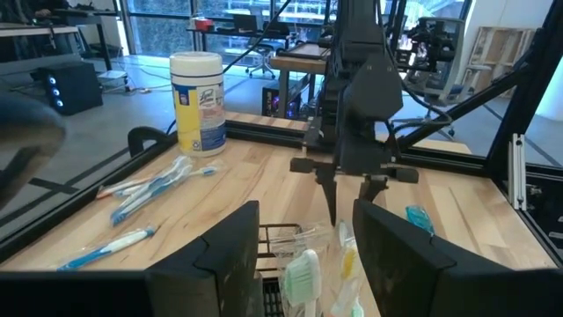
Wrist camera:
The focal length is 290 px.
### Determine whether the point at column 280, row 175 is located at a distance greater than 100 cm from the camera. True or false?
false

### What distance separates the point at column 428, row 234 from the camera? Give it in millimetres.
76 mm

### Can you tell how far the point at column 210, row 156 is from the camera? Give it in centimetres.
64.0 cm

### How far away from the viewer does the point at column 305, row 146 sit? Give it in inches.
27.0 in

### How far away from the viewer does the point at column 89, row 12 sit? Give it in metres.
3.463 m

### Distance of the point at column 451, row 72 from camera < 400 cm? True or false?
true

